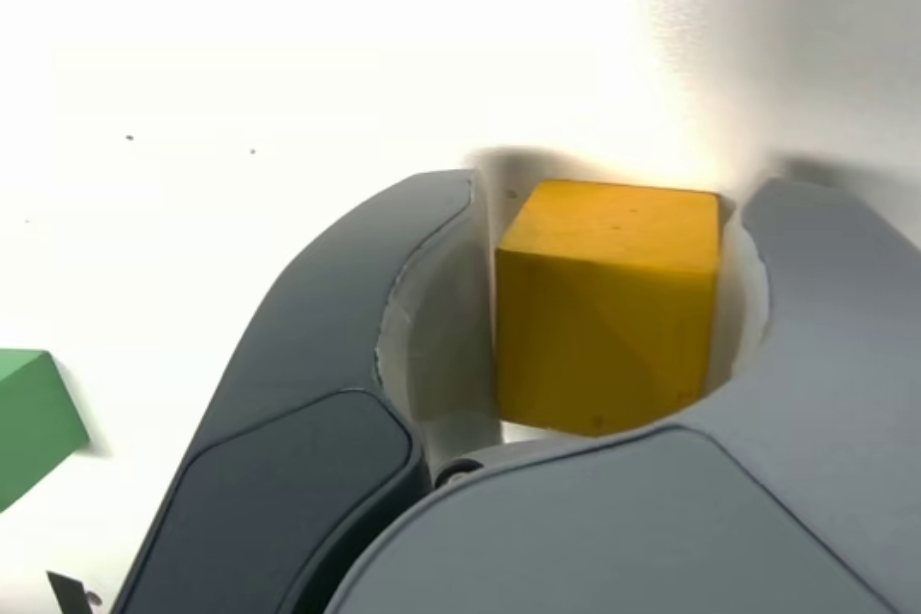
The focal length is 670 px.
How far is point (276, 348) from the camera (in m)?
0.085
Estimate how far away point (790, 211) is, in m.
0.098
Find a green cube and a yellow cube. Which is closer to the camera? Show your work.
Green cube: pixel (4, 426), depth ~ 22.1 cm
Yellow cube: pixel (606, 303), depth ~ 12.3 cm
Depths: 12.3 < 22.1
Answer: yellow cube
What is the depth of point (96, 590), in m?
0.299
